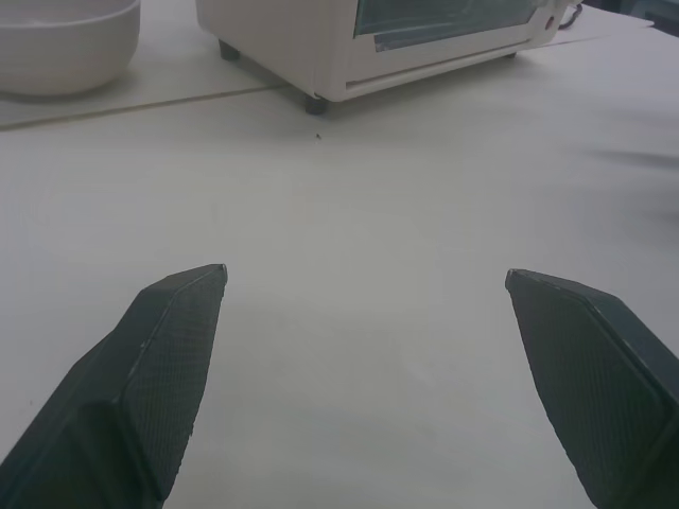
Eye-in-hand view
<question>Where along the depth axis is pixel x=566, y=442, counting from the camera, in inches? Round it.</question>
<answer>The depth is 3 in.</answer>
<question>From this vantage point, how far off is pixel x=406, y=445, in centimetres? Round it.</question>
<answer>Pixel x=406, y=445 sits about 13 cm away.</answer>
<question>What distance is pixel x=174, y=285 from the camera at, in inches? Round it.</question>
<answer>Roughly 3 in.</answer>
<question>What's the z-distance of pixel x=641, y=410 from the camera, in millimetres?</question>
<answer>About 60 mm from the camera.</answer>
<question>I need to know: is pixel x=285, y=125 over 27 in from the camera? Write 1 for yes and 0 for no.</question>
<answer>0</answer>
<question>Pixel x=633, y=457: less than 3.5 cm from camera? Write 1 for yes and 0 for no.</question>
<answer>0</answer>
